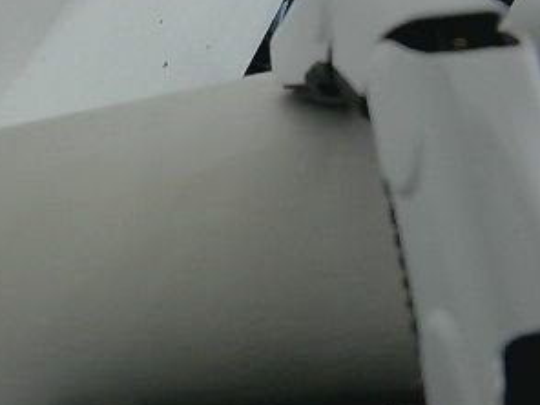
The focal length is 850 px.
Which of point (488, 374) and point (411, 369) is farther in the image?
point (411, 369)

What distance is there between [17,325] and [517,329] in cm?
7.4

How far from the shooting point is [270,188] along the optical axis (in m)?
0.12

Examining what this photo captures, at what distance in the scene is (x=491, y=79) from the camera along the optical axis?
95 mm

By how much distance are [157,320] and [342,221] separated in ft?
0.10

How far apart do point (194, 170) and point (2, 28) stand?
14.7 cm

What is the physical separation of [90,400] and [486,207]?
7.2cm

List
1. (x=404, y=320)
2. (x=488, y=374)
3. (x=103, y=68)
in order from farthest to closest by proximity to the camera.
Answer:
(x=103, y=68), (x=404, y=320), (x=488, y=374)

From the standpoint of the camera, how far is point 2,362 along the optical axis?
0.13m

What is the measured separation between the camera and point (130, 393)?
13.0 centimetres

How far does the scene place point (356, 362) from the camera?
0.413ft

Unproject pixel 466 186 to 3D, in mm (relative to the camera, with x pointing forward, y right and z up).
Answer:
(92, 21, 2)

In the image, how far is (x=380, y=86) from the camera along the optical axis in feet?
0.33

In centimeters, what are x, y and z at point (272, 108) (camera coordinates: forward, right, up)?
(13.1, 0.0, 1.5)

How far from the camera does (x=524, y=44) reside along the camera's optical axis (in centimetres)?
9.9

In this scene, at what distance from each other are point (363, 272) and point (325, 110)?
0.03 m

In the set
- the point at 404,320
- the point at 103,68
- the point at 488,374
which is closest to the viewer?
the point at 488,374

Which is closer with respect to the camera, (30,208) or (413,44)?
(413,44)

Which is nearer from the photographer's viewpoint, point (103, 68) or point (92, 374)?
point (92, 374)

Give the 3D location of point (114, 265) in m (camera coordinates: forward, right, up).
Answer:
(0.123, -0.023, -0.009)

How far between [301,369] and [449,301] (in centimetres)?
4.0

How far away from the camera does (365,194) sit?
12.3 cm

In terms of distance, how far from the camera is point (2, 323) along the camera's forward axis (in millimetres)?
126
